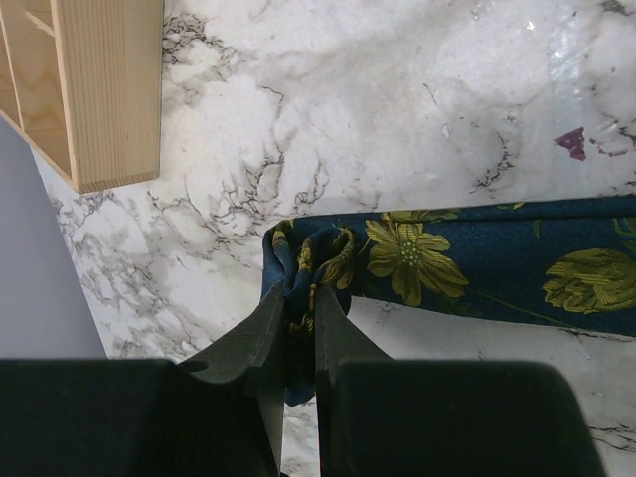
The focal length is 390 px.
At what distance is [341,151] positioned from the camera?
0.544ft

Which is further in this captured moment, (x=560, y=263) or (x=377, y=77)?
(x=377, y=77)

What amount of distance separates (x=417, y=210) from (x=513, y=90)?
0.050m

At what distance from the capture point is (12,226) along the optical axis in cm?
45.6

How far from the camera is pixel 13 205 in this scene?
0.456 m

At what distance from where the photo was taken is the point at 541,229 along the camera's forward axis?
113 mm

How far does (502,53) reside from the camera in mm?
117

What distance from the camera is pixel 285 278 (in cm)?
14.7

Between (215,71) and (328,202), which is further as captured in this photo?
(215,71)

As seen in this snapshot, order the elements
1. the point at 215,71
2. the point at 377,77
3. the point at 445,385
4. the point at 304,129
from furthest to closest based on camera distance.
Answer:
the point at 215,71, the point at 304,129, the point at 377,77, the point at 445,385

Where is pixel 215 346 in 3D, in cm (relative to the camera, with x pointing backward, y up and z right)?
(-8.8, -2.3, -2.4)

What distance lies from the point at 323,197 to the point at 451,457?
156mm

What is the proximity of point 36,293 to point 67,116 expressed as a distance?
0.367 m

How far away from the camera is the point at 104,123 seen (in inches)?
8.72

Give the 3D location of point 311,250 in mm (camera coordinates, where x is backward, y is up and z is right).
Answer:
(-149, -3, -4)

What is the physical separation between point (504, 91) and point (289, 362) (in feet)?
0.340

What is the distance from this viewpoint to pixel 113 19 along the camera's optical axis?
0.197m

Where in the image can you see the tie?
(477, 262)
